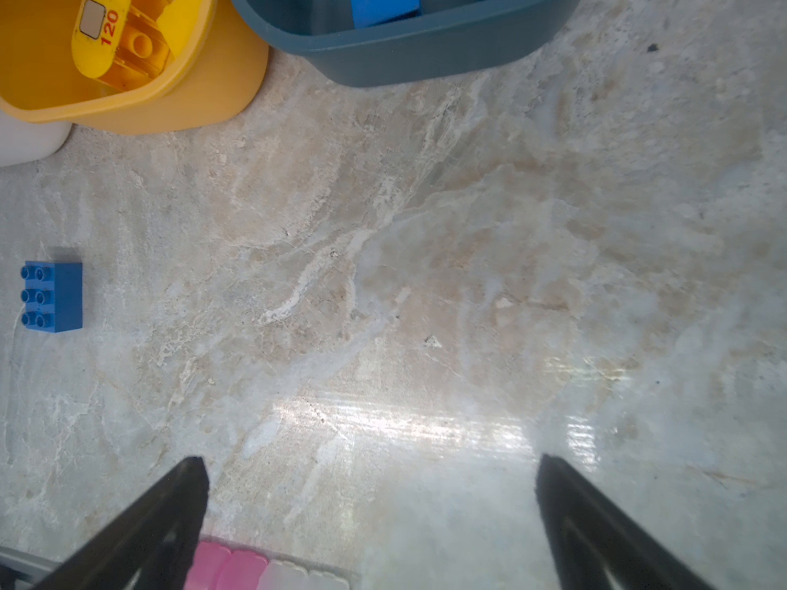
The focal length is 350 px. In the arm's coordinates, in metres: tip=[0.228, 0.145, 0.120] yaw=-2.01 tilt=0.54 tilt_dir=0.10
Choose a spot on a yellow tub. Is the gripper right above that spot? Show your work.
Yellow tub: pixel (27, 4)
Going straight down, the gripper lands at: (427, 370)
Error right in the picture ≈ -0.235 m
Error up in the picture ≈ 0.206 m
Picture right, in the arm's axes = (cos(yaw), sin(yaw)) = (cos(-2.01), sin(-2.01)) = (-0.425, -0.905)
Picture up, in the arm's axes = (-sin(yaw), cos(yaw)) = (0.905, -0.425)
Move = error right × picture right + error up × picture up = -0.235 × (-0.425, -0.905) + 0.206 × (0.905, -0.425) = (0.286, 0.125) m
New position = tip + move = (0.228, 0.145) + (0.286, 0.125) = (0.514, 0.270) m
Distance to move = √(0.286² + 0.125²) = 0.312 m
Lined up (within 0.02 m)? 0.312 ≥ 0.02, so no
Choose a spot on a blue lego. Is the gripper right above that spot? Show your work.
Blue lego: pixel (51, 294)
Going straight down, the gripper lands at: (427, 370)
Error right in the picture ≈ -0.268 m
Error up in the picture ≈ 0.037 m
Picture right, in the arm's axes = (cos(yaw), sin(yaw)) = (cos(-2.01), sin(-2.01)) = (-0.425, -0.905)
Picture up, in the arm's axes = (-sin(yaw), cos(yaw)) = (0.905, -0.425)
Move = error right × picture right + error up × picture up = -0.268 × (-0.425, -0.905) + 0.037 × (0.905, -0.425) = (0.147, 0.227) m
New position = tip + move = (0.228, 0.145) + (0.147, 0.227) = (0.375, 0.372) m
Distance to move = √(0.147² + 0.227²) = 0.270 m
Lined up (within 0.02 m)? 0.270 ≥ 0.02, so no
